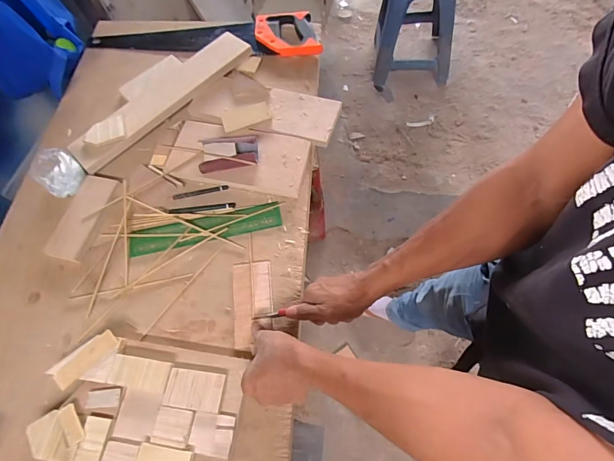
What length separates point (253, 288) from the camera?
56.7 centimetres

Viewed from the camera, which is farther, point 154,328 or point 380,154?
point 380,154

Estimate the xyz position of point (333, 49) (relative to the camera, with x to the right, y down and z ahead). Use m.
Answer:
(0.141, -0.946, 1.895)

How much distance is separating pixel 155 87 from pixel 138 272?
0.382 metres

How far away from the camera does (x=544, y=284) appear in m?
0.290

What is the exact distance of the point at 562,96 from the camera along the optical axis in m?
1.660

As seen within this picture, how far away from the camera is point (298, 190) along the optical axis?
629mm

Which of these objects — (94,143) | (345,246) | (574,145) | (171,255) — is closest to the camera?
(574,145)

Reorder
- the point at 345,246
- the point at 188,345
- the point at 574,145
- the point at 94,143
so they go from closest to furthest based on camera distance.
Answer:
the point at 574,145 < the point at 188,345 < the point at 94,143 < the point at 345,246

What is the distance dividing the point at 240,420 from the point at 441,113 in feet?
5.274

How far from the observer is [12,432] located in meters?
0.502

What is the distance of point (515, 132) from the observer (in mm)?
1595

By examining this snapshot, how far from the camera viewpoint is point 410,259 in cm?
44.7

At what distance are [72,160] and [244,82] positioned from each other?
34.1 centimetres

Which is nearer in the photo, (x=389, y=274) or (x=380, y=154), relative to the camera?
(x=389, y=274)

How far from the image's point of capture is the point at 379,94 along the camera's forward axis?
1.740 meters

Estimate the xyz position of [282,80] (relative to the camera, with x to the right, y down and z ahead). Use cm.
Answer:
(-5.0, -30.8, 74.8)

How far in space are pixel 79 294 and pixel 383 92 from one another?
156.6 centimetres

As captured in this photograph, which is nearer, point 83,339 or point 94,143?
point 83,339

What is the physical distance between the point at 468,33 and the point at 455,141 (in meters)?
0.702

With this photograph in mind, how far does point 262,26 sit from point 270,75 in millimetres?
129

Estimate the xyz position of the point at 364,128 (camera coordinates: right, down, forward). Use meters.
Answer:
(0.262, -0.471, 1.676)

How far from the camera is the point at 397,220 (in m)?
1.441
